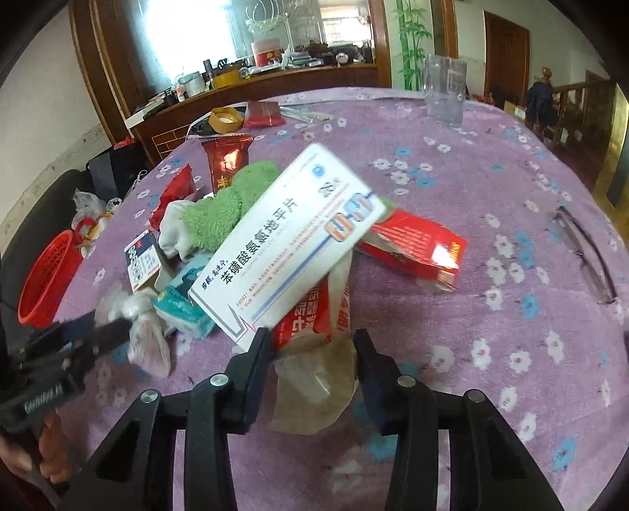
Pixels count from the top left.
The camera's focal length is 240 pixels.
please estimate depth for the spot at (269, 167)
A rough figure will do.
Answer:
Roughly 15 cm.
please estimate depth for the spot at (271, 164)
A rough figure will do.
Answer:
Roughly 15 cm.
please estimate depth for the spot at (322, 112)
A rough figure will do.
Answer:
Roughly 45 cm.
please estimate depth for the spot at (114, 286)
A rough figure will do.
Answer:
Roughly 21 cm.
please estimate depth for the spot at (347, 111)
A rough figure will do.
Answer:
Roughly 43 cm.
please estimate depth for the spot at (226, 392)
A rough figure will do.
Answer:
Roughly 7 cm.
